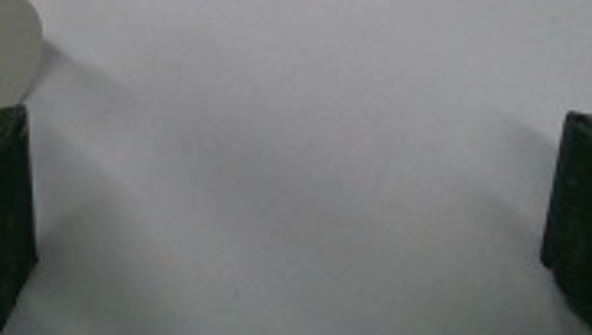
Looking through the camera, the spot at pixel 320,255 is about four inches away.
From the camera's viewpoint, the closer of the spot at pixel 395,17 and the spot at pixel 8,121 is the spot at pixel 8,121.
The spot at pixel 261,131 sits four inches from the camera.
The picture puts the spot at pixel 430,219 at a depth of four inches.
